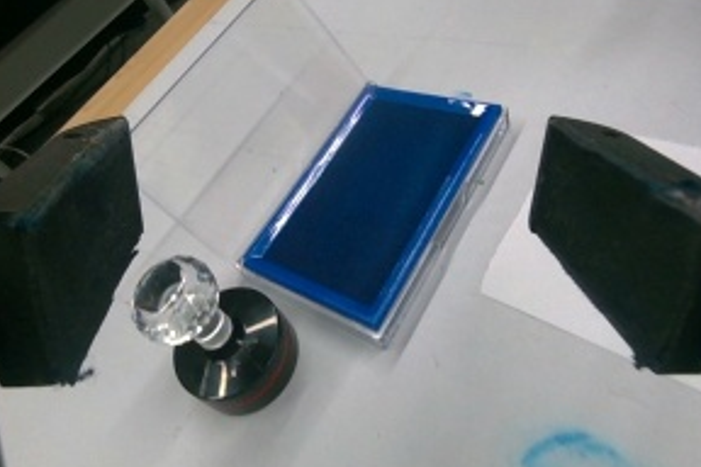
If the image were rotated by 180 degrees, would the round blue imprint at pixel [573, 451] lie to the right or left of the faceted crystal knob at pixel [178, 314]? Left
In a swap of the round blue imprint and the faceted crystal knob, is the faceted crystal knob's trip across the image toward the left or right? Right
